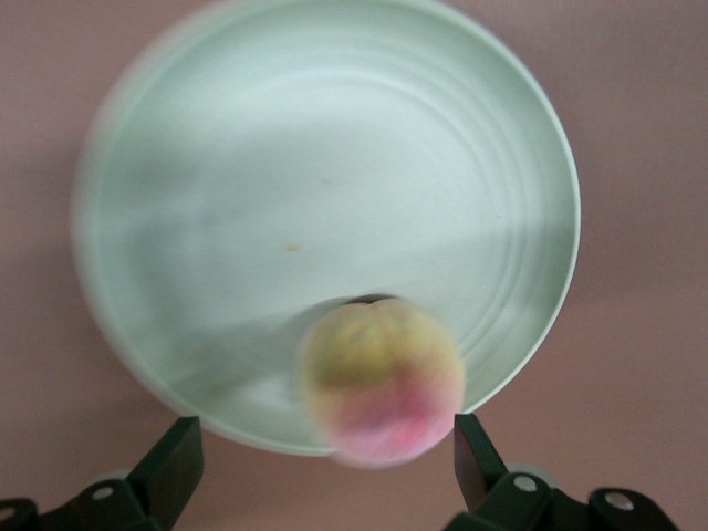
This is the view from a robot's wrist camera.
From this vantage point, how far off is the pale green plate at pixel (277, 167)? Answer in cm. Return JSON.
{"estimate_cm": 19.6}
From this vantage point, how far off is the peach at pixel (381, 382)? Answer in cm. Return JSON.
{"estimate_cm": 18.4}
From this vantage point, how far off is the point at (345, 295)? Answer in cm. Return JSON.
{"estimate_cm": 22.5}
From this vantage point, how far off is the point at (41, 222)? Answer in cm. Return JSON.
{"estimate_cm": 20.3}
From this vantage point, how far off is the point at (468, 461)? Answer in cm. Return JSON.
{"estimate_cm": 12.9}
